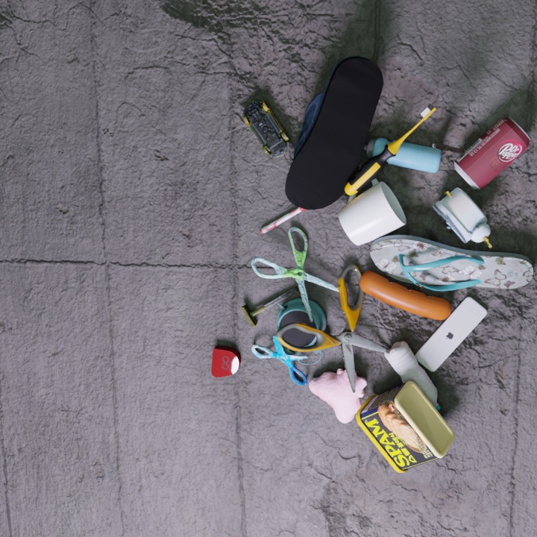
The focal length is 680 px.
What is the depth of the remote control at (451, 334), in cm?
118.6
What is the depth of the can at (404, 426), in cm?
117.5
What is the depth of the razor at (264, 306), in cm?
123.1
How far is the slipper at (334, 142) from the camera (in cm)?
113.1
